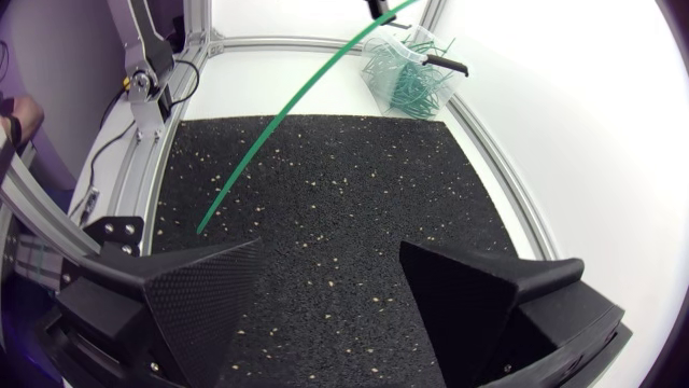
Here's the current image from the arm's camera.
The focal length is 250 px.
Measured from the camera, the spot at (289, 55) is 64.0 centimetres away.
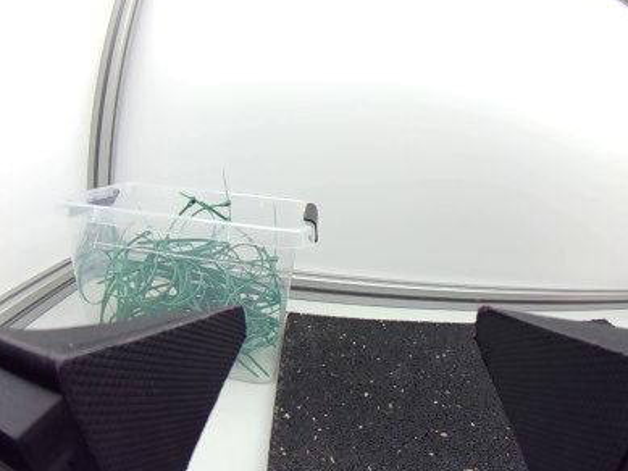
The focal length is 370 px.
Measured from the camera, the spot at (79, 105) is 49.2 centimetres away.
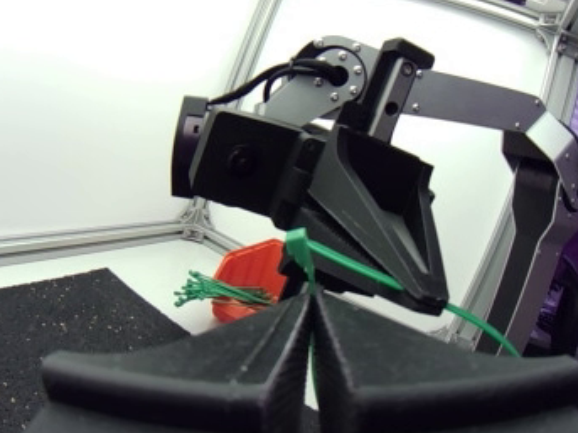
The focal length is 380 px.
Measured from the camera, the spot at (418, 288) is 9.7 centimetres away.
